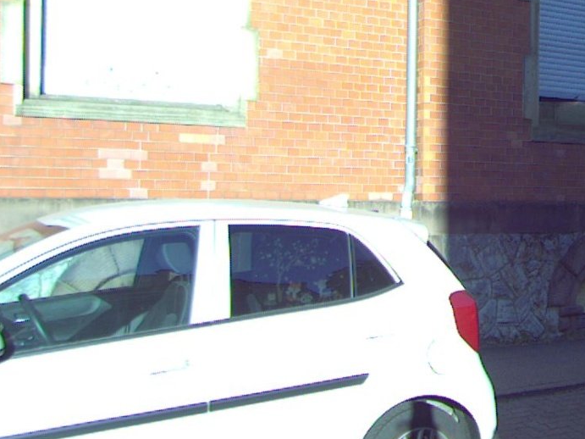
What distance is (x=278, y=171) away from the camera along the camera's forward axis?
7.60 meters

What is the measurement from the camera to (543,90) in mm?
8618

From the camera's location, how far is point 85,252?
12.0 ft

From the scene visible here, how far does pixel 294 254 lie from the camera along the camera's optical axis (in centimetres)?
386

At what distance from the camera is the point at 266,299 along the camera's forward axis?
3.73 m

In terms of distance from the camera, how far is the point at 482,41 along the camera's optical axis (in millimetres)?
8040

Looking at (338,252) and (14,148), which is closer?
(338,252)

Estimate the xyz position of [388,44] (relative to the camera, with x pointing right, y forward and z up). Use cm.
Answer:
(92, 789, 160)

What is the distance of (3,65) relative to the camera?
6.83 m

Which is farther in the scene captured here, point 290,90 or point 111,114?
point 290,90

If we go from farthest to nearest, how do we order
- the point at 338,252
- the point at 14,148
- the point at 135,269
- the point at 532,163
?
1. the point at 532,163
2. the point at 14,148
3. the point at 135,269
4. the point at 338,252

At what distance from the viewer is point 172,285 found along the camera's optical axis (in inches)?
142

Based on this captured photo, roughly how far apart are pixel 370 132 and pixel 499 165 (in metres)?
1.39

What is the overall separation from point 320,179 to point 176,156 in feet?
4.24

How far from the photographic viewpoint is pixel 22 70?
7.03m

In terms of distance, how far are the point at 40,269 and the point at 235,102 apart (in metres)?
4.07

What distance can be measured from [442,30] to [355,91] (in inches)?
40.2

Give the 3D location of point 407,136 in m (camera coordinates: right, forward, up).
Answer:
(1.11, 7.93, 0.76)

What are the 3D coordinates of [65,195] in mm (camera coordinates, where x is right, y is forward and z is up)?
(-1741, 7030, 189)

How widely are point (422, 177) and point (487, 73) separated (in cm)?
124

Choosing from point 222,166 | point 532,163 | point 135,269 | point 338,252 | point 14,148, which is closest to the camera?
point 338,252

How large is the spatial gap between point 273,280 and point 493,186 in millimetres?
4894

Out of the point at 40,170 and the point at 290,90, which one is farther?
the point at 290,90
